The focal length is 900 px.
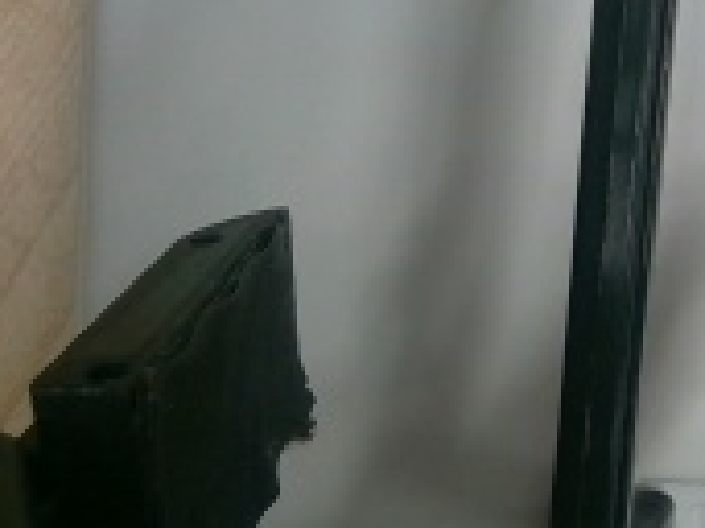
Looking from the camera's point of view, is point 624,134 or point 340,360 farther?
point 340,360

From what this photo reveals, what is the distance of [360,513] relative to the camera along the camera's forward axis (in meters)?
0.163

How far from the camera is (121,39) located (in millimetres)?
158

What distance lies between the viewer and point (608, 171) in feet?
0.290

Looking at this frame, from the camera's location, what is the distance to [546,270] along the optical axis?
154 mm

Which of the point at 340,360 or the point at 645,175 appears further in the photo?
the point at 340,360

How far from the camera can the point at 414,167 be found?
155 mm

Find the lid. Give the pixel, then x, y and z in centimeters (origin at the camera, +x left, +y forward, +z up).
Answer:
(327, 59), at (0.4, 15.5, 3.5)

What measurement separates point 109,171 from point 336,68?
42mm

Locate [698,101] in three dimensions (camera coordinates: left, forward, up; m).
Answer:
(-0.058, 0.142, 0.027)

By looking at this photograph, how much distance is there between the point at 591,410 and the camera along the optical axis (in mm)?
93

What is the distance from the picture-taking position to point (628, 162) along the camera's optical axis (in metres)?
0.088

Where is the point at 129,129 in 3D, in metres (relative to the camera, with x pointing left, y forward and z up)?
(0.036, 0.159, 0.023)

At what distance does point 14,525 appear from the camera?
0.066 m

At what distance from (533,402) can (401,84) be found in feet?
0.198

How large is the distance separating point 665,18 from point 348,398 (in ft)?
0.308

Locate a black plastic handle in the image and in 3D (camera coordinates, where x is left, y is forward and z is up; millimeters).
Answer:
(628, 224), at (-28, 89, 4)

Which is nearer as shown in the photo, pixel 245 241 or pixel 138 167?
pixel 245 241

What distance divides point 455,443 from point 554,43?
0.237ft
